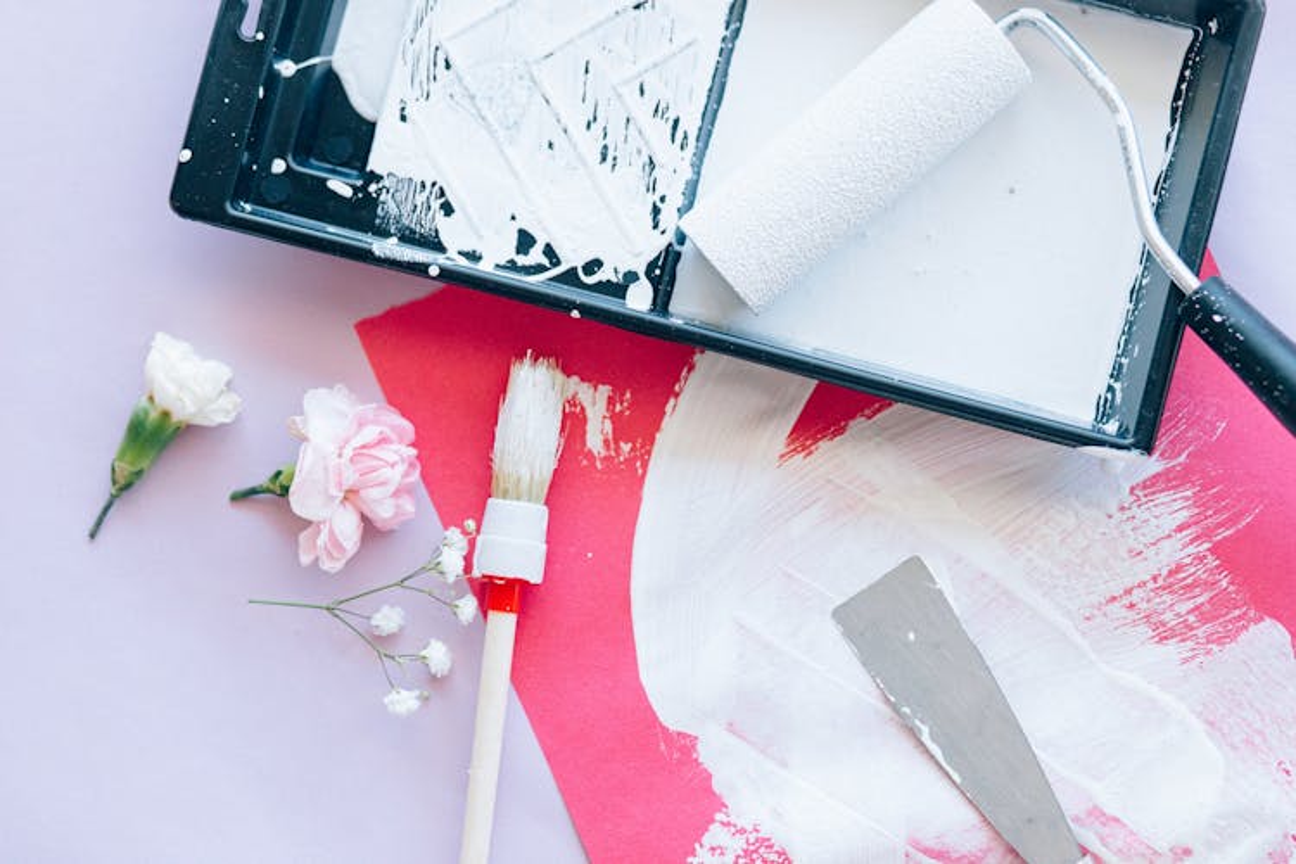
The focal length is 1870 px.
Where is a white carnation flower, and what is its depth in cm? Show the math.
Location: (189, 384)
Opposite edges: (149, 349), (232, 419)
Apparent size = sqrt((232 - 149)**2 + (419 - 349)**2) = 109 px
Physical size ~ 3.1 cm
Depth = focal length * physical size / apparent size = 1870 * 3.1 / 109 = 53.2 cm
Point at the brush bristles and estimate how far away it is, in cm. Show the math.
Location: (527, 431)
Opposite edges: (517, 500), (540, 360)
Apparent size = sqrt((540 - 517)**2 + (500 - 360)**2) = 142 px
Physical size ~ 4.1 cm
Depth = focal length * physical size / apparent size = 1870 * 4.1 / 142 = 54.0 cm
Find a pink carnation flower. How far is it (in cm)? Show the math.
Location: (349, 474)
Opposite edges: (334, 572), (358, 401)
Apparent size = sqrt((358 - 334)**2 + (572 - 401)**2) = 173 px
Physical size ~ 5.0 cm
Depth = focal length * physical size / apparent size = 1870 * 5.0 / 173 = 54.0 cm
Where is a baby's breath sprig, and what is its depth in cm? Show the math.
Location: (393, 616)
Opposite edges: (372, 650), (476, 524)
Apparent size = sqrt((476 - 372)**2 + (650 - 524)**2) = 163 px
Physical size ~ 4.8 cm
Depth = focal length * physical size / apparent size = 1870 * 4.8 / 163 = 55.1 cm
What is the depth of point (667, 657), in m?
0.555
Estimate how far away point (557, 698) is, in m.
0.553
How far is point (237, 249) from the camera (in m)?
0.560
